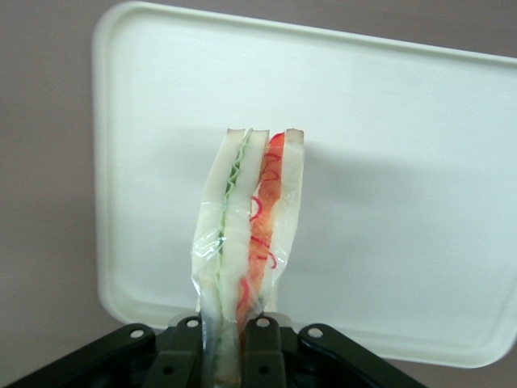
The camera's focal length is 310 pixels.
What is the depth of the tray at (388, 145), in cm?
26.0
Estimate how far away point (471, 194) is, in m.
0.254
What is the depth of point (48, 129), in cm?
24.9
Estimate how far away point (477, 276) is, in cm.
27.6
